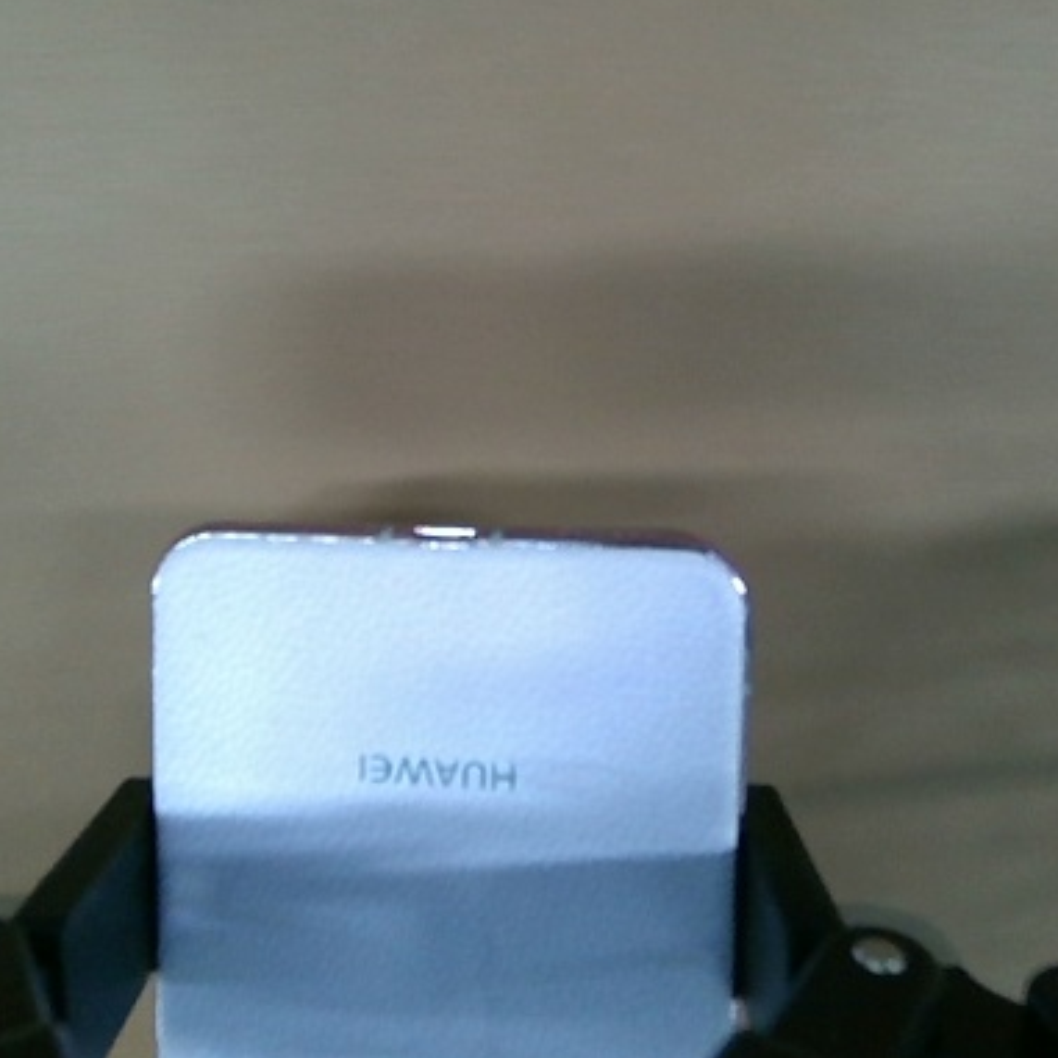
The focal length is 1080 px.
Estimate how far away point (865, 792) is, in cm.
20.5
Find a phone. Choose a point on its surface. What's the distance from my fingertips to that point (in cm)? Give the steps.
Where the fingertips would meet: at (461, 823), depth ≈ 16.4 cm
Phone: at (448, 745), depth ≈ 13.5 cm
Forward = object depth − fingertip depth = 13.5 − 16.4 = -2.9 cm
Right of the fingertips ≈ 0.0 cm
Down from the fingertips ≈ -2.0 cm
Straight-line distance = √(forward² + right² + down²) = √((-2.9)² + 0.0² + (-2.0)²) = 3.5 cm
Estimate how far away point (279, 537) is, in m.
0.134
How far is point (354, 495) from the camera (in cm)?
18.9
